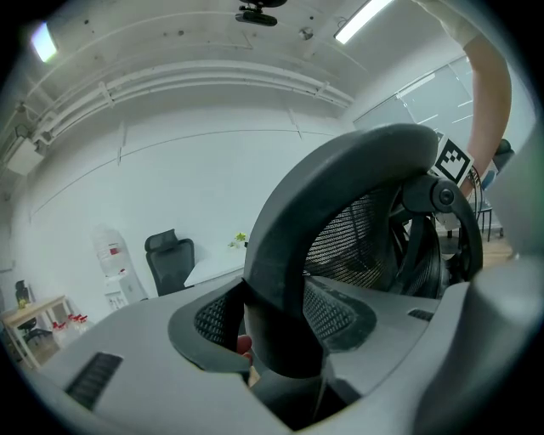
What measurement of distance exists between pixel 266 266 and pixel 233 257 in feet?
3.545

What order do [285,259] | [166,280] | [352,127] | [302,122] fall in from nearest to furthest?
1. [285,259]
2. [166,280]
3. [302,122]
4. [352,127]

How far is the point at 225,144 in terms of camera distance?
1531 mm

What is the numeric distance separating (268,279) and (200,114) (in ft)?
7.490

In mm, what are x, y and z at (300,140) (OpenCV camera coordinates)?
(499, -1294, 2028)

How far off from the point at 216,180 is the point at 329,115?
3.157 meters

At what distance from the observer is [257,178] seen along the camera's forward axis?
1.621 m

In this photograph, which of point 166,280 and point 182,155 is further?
point 182,155

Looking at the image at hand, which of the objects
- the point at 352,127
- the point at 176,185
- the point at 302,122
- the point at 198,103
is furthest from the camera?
the point at 352,127

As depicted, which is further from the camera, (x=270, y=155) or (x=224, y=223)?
(x=270, y=155)

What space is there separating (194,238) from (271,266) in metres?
1.432

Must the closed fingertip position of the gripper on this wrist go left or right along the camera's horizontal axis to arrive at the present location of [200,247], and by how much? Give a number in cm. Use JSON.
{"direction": "left", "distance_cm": 77.4}

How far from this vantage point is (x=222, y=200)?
4.670 feet

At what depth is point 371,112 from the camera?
1.910 meters

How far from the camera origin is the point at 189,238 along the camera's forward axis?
4.068ft

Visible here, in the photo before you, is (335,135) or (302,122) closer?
(302,122)

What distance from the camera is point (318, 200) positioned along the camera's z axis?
9.6cm

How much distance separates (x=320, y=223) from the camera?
99 mm

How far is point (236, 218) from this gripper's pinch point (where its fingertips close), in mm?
1408

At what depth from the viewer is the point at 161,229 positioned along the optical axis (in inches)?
44.74

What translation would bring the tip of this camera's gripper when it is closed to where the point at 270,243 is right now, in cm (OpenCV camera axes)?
(-0.9, -3.0, -0.5)

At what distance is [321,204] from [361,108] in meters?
3.702

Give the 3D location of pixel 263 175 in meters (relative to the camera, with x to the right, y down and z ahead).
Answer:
(-0.102, -0.527, 1.665)

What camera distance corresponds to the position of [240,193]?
1516 millimetres

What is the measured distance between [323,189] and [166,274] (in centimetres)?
153.6

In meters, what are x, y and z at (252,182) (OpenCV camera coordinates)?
(-0.247, -0.416, 1.590)

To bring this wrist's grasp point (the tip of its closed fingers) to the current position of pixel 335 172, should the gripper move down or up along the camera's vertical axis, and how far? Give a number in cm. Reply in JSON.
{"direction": "up", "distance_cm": 8.7}
